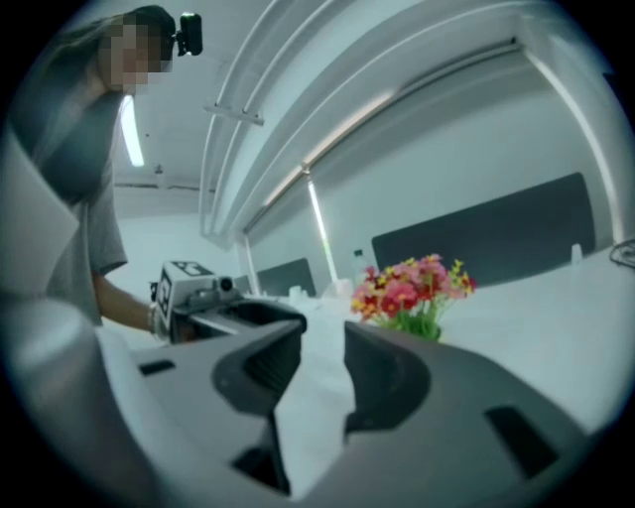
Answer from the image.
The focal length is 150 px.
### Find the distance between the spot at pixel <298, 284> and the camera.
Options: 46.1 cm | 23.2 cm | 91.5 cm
91.5 cm

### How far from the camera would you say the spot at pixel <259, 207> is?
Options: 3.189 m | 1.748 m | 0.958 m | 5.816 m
1.748 m

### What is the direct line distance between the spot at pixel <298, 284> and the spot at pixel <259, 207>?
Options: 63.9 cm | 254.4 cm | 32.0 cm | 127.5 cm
127.5 cm

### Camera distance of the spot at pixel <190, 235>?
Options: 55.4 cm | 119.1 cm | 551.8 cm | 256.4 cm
256.4 cm

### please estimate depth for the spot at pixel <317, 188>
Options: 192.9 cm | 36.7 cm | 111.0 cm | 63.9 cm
111.0 cm

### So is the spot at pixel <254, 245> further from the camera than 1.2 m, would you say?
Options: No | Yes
Yes

